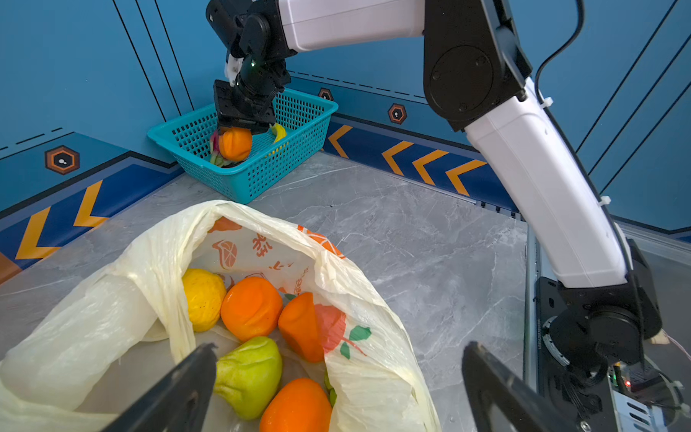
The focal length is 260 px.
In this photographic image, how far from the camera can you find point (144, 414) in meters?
0.06

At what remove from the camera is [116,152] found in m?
0.49

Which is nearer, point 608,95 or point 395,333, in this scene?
point 395,333

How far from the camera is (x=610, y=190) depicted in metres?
0.50

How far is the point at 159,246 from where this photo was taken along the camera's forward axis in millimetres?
185

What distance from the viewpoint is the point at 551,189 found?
23.4 centimetres

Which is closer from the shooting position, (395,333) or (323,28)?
(395,333)

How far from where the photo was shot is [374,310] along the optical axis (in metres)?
0.21

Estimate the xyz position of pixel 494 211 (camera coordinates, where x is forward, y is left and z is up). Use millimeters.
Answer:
(565, -324, 10)

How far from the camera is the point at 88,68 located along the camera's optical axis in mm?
420

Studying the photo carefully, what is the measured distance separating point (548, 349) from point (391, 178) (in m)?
0.39

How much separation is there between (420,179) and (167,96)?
0.61 metres

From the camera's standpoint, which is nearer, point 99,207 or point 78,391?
point 78,391

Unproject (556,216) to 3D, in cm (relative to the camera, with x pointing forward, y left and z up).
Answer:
(24.3, -19.6, -0.1)

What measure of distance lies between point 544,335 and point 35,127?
2.622ft

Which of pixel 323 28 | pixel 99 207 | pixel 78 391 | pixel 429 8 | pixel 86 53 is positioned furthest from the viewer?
pixel 99 207

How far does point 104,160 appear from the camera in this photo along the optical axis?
0.48 meters

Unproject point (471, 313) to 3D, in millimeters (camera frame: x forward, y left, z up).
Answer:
(380, -183, -132)

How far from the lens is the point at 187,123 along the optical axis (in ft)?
1.86

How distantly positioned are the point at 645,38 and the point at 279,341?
64.9 cm

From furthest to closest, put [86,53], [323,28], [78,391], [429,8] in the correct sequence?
[86,53], [323,28], [429,8], [78,391]

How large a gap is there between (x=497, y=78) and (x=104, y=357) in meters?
0.34

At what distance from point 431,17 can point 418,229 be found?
34.6 centimetres
